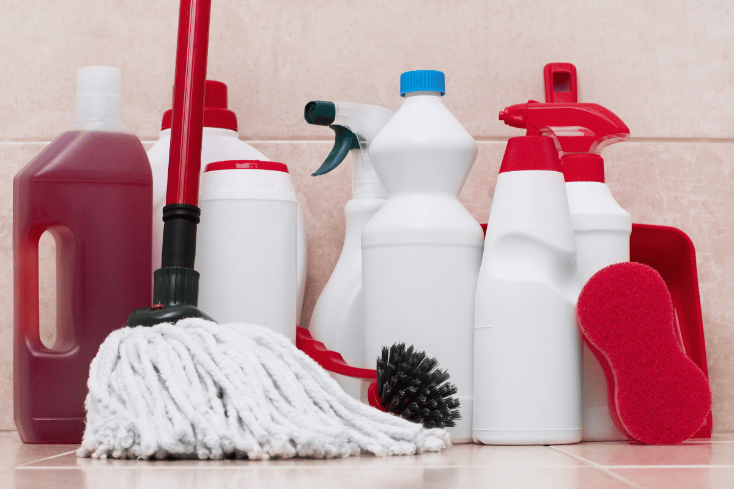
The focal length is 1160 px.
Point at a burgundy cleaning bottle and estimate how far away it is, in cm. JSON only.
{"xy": [88, 257], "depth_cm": 91.5}
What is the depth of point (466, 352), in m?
0.913
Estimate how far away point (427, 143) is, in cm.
92.9
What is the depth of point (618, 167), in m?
1.119
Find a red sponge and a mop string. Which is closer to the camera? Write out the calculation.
Red sponge: pixel (642, 355), depth ~ 86.4 cm
Mop string: pixel (228, 400), depth ~ 76.0 cm
Depths: 76.0 < 86.4
Answer: mop string
